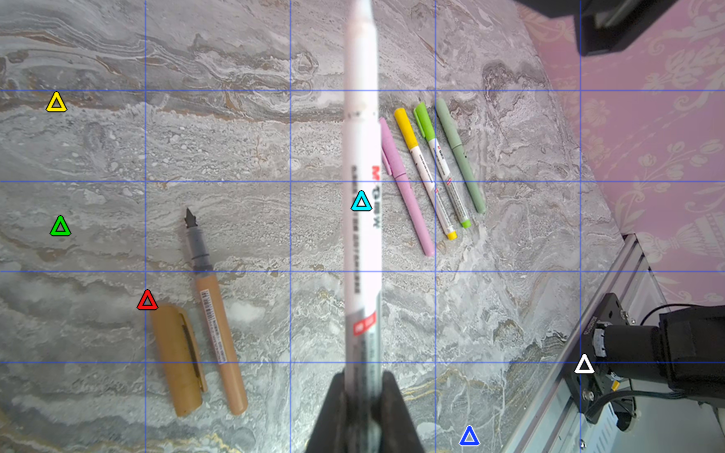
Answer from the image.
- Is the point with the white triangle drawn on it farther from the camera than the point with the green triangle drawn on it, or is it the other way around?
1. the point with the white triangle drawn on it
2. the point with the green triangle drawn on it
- 1
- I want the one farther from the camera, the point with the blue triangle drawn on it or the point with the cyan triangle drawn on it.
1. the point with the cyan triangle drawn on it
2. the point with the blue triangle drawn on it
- 2
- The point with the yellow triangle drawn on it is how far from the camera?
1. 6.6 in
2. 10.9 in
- 1
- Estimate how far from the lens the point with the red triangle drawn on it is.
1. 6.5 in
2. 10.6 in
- 1
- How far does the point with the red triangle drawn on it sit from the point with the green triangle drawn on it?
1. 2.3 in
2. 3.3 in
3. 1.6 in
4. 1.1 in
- 1
